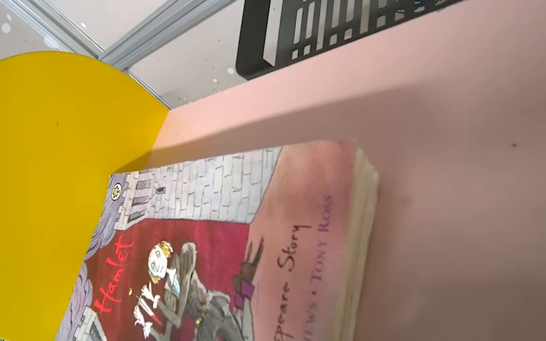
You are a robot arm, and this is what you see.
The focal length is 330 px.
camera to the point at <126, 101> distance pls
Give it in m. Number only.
0.257

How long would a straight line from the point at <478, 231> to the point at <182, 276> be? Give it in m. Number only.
0.116

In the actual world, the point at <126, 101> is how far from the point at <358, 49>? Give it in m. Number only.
0.179

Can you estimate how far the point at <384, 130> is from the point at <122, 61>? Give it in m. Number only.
0.531

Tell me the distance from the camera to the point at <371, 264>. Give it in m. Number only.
0.122

